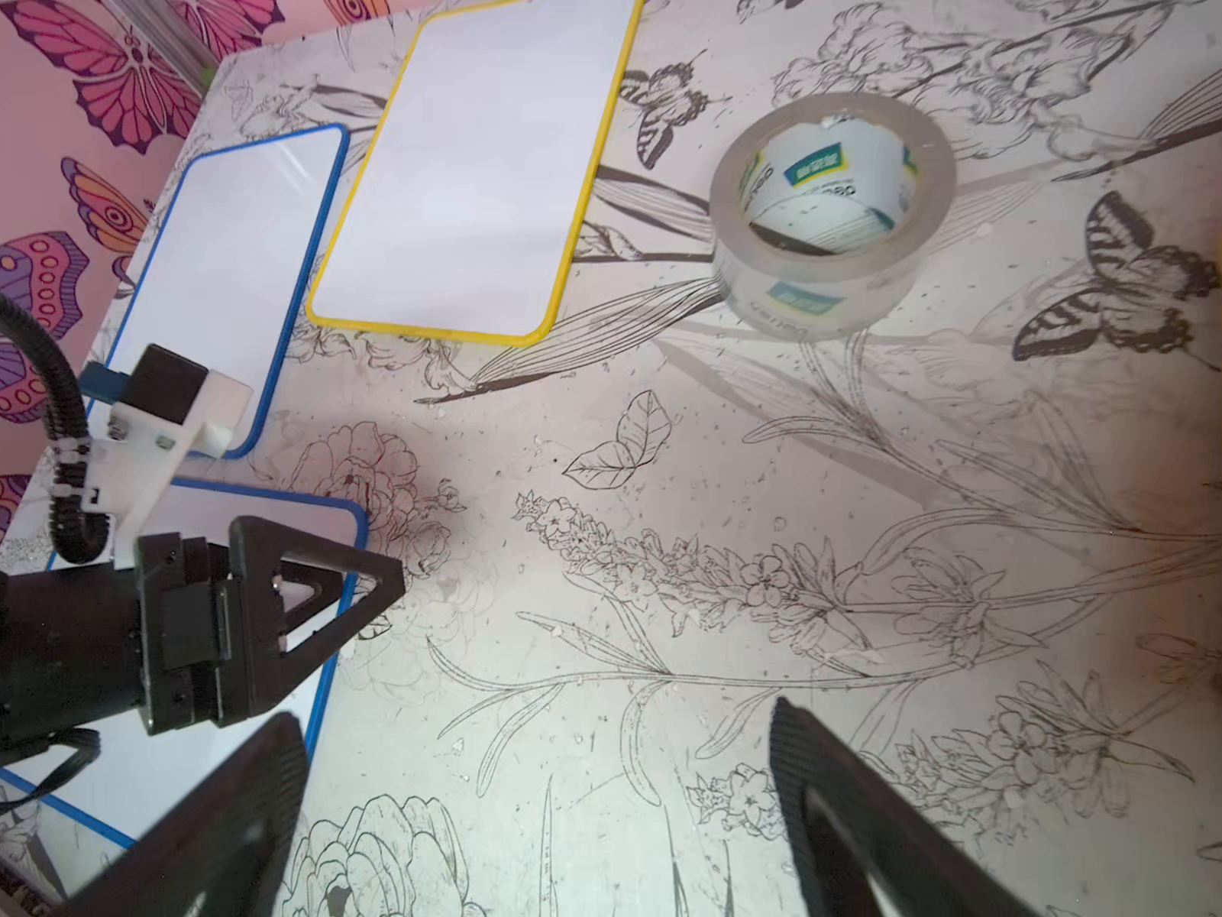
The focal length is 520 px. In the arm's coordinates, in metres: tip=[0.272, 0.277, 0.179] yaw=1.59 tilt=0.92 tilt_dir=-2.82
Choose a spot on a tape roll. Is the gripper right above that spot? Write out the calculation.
Tape roll: at (836, 179)
Spot straight below the gripper: (670, 707)
Offset right in the image ≈ 0.115 m
Offset up in the image ≈ 0.249 m
Image right, in the arm's axes = (cos(yaw), sin(yaw)) = (cos(1.59), sin(1.59)) = (-0.019, 1.000)
Image up, in the arm's axes = (-sin(yaw), cos(yaw)) = (-1.000, -0.019)
Move = offset right × image right + offset up × image up = 0.115 × (-0.019, 1.000) + 0.249 × (-1.000, -0.019) = (-0.251, 0.110) m
Target = tip + move = (0.272, 0.277) + (-0.251, 0.110) = (0.021, 0.387) m
Length of the move = √((-0.251)² + 0.110²) = 0.274 m
Lined up (within 0.02 m)? 0.274 ≥ 0.02, so no
